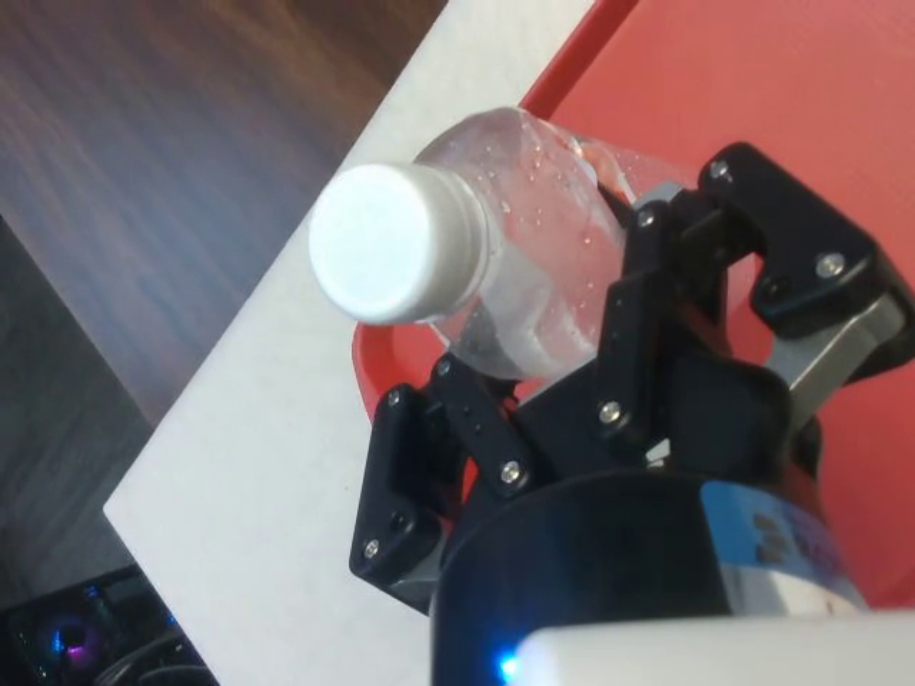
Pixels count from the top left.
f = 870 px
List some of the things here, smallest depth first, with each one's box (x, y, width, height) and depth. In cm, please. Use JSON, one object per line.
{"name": "red tray", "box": [353, 0, 562, 606], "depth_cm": 34.7}
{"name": "black electronic device", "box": [0, 567, 216, 119], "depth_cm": 136.4}

